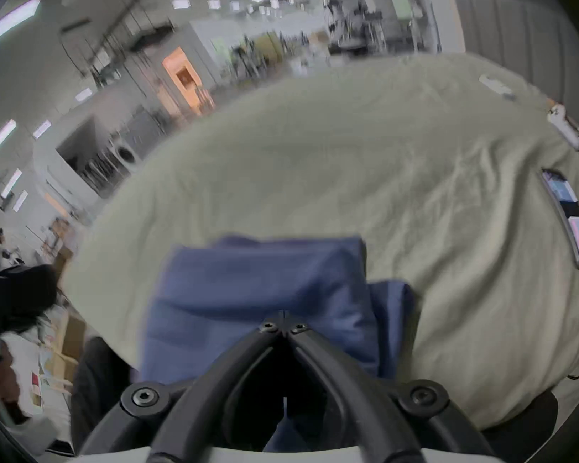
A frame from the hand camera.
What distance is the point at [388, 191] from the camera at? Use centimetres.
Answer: 21.0 centimetres
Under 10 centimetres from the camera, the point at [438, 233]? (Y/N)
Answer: N
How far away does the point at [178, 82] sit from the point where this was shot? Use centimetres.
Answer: 538.6 centimetres
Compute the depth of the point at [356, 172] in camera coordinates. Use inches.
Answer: 9.7 inches
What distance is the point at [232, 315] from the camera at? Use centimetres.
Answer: 15.1 centimetres
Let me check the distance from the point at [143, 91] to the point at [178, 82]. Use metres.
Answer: 1.422 metres
